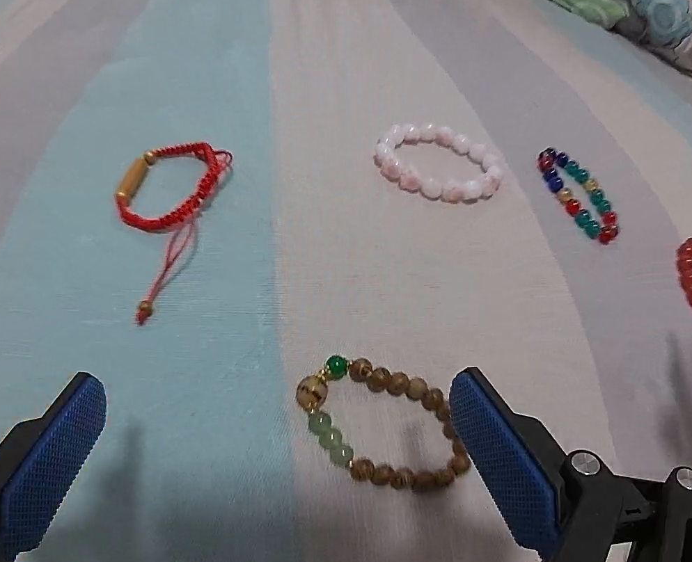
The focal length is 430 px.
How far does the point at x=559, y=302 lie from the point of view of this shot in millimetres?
202mm
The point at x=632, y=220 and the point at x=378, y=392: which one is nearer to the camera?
the point at x=378, y=392
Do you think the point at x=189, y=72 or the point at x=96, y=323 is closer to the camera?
the point at x=96, y=323
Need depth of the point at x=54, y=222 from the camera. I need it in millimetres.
186mm
